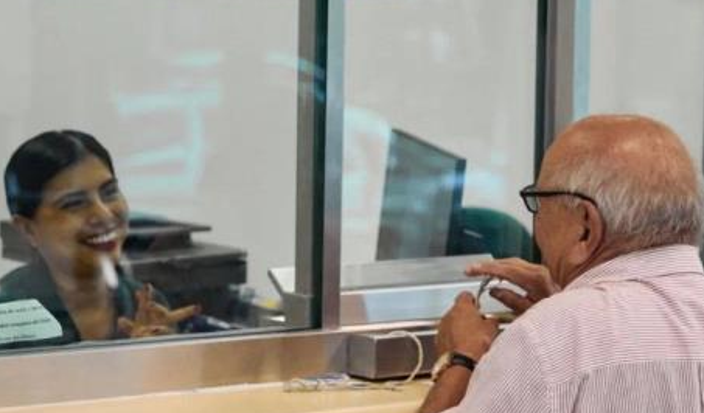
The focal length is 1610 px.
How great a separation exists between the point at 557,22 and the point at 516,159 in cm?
74

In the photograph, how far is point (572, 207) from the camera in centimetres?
233

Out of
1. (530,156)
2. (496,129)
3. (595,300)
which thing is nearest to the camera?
(595,300)

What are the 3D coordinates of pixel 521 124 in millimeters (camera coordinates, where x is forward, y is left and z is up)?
(3913, -410, 198)

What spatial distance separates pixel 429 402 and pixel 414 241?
3.16 ft

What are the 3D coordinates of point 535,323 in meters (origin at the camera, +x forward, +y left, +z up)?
(2.23, -0.25, -0.16)

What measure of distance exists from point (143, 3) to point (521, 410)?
2964 mm

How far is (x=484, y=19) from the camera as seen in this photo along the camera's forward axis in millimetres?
4831

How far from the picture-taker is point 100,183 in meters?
3.59

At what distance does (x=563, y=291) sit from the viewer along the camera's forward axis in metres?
2.38

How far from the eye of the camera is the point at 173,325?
3074mm

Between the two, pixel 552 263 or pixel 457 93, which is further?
pixel 457 93

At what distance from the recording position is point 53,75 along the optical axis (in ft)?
15.7

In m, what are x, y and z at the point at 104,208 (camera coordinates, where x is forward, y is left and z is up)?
(3.59, 0.55, -0.01)

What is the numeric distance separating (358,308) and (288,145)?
3.83ft

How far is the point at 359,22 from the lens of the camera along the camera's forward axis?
16.5ft

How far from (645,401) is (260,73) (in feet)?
9.90

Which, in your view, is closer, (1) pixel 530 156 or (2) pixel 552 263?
(2) pixel 552 263

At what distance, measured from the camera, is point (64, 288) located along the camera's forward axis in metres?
3.29

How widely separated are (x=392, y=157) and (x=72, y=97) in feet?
4.99

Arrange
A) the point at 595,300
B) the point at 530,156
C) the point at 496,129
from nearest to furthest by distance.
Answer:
the point at 595,300 < the point at 530,156 < the point at 496,129

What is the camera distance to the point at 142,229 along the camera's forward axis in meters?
4.02
